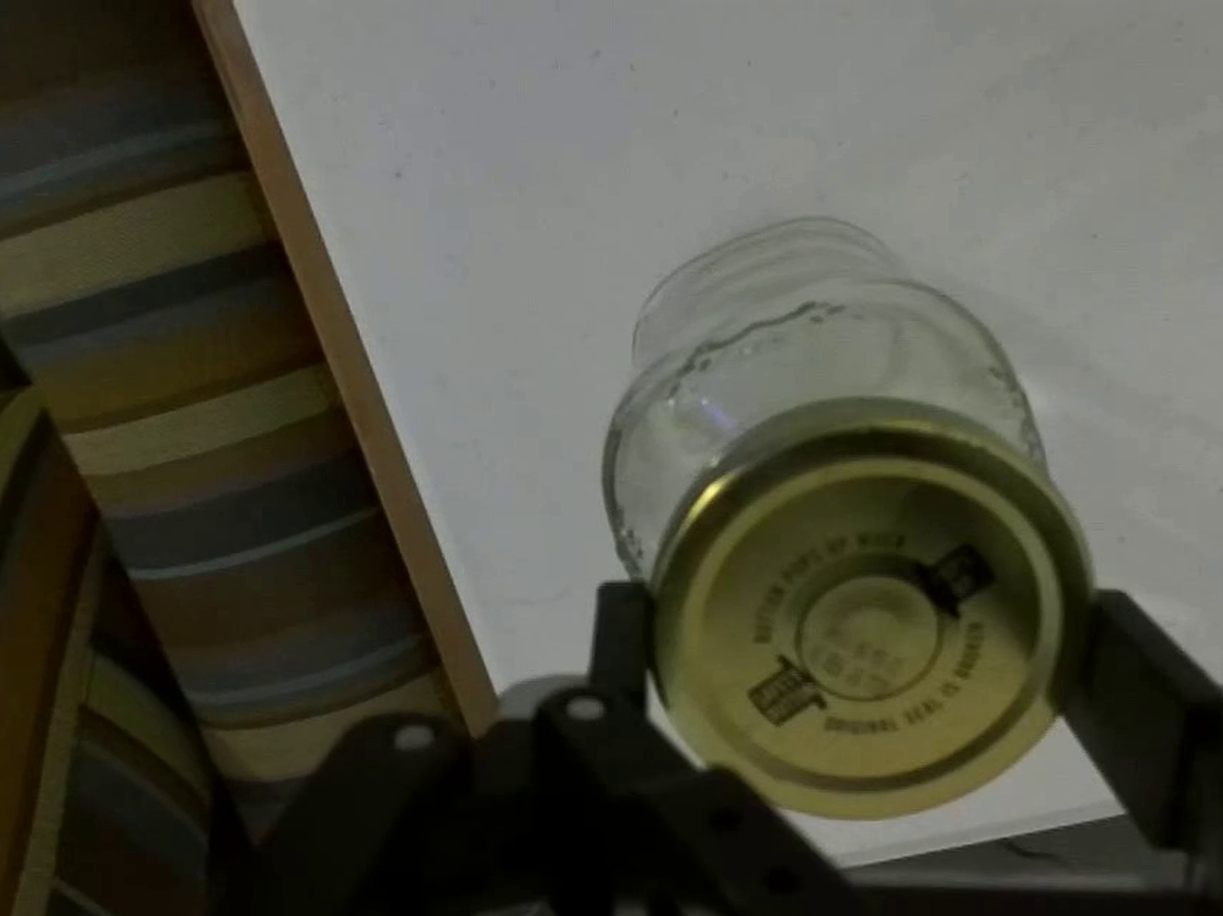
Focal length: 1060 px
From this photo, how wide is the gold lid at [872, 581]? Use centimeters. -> Just about 6.5 cm.
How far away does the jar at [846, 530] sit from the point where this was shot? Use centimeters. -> Roughly 15.5 cm from the viewpoint.
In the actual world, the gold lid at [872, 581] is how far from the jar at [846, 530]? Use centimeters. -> Best guess: 0.8 cm.
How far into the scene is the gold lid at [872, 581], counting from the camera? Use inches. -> Maybe 6.1 in.
